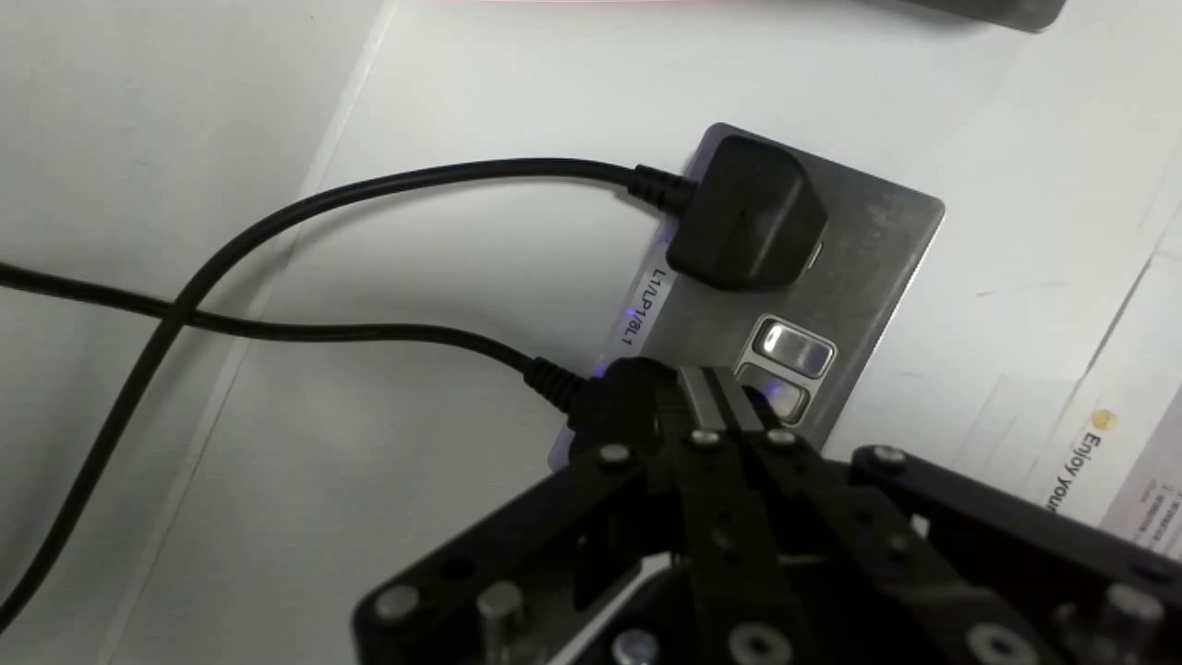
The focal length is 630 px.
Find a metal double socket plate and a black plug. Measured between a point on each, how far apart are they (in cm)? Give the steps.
Metal double socket plate: pixel (794, 335), depth ≈ 21.9 cm
Black plug: pixel (753, 215), depth ≈ 20.2 cm
Gap across the image ≈ 4.3 cm
Depth gap = 21.9 - 20.2 = 1.7 cm
Total distance = sqrt(gap across the image^2 + depth gap^2) = sqrt(4.3^2 + 1.7^2) = 4.6 cm
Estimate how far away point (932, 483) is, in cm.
11.3
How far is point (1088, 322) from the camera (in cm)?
19.3
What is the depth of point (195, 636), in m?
0.31
